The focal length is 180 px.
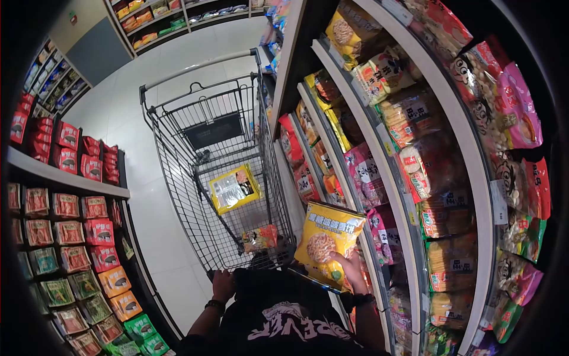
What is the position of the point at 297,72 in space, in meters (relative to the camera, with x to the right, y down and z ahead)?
(0.052, -0.457, 0.701)

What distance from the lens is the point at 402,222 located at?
428mm

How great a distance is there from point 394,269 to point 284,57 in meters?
1.028

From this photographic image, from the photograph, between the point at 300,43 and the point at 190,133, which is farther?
the point at 190,133

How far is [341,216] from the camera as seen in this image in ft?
1.636

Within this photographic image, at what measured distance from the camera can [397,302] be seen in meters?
0.541

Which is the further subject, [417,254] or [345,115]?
[345,115]

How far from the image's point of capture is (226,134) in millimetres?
812

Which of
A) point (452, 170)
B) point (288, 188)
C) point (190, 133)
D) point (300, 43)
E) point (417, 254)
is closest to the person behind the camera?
point (452, 170)

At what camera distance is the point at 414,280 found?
15.75 inches

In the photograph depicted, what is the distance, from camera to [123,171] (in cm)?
115.6

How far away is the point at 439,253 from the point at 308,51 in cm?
82.6

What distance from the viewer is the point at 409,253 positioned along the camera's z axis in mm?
414

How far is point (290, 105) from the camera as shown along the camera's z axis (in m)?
0.966

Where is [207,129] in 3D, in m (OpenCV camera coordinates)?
(-0.349, -0.213, 0.742)

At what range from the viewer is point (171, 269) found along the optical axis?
6.159ft

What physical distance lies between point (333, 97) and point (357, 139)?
20.5cm

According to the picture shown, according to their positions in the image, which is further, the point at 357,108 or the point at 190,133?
the point at 190,133

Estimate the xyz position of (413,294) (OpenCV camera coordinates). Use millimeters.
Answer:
(421, 386, 396)

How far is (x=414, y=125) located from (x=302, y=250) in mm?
478

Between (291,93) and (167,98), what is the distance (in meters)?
1.313

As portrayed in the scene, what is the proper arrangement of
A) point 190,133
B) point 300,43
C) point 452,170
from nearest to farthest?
1. point 452,170
2. point 300,43
3. point 190,133

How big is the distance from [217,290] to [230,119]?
0.696 meters
